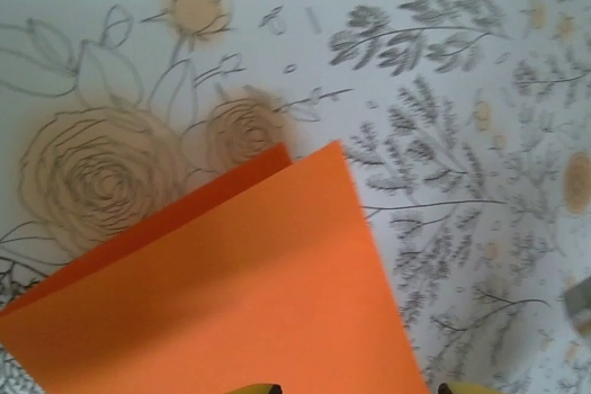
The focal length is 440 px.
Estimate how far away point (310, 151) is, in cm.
15.2
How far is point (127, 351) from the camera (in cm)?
11.2
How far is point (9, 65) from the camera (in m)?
0.10
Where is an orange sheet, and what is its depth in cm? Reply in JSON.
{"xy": [272, 161], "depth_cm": 14.3}
